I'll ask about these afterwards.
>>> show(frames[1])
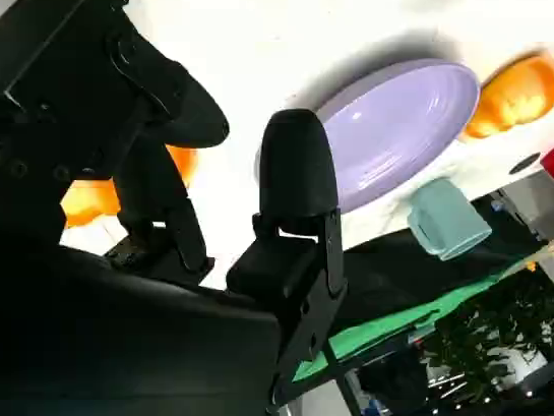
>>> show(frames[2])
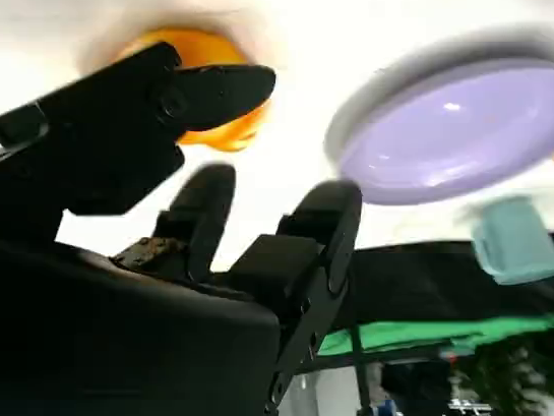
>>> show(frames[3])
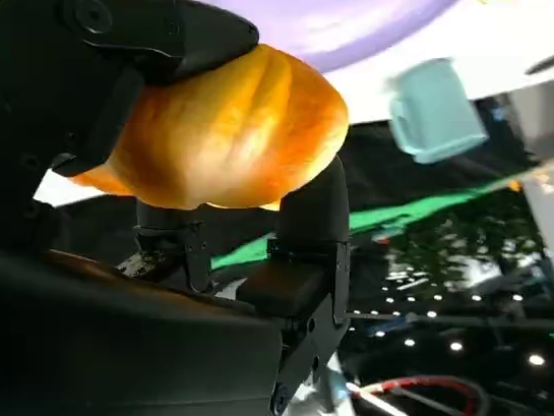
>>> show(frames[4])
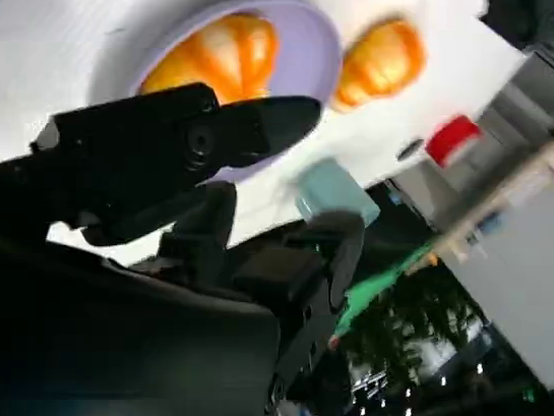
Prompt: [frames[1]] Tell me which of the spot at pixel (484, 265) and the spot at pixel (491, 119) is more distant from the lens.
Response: The spot at pixel (484, 265), it's more distant.

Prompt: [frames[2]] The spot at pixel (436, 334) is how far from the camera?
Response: Around 40.0in.

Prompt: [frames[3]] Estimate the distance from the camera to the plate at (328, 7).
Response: The depth is 10.7in.

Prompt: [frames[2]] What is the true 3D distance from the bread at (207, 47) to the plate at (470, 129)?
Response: Best guess: 9.2in.

